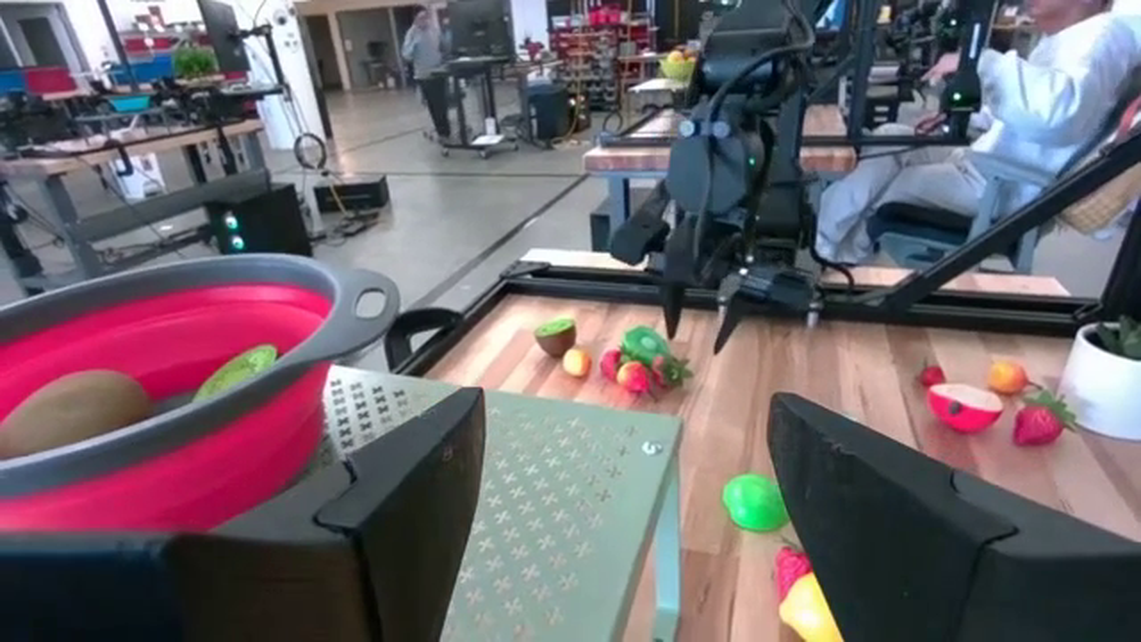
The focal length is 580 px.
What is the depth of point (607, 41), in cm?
541.5
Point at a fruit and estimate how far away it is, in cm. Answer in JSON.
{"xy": [965, 407], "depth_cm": 49.1}
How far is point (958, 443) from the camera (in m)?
0.494
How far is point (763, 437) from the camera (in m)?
0.520
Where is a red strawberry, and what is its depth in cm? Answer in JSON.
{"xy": [1043, 418], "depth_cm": 47.6}
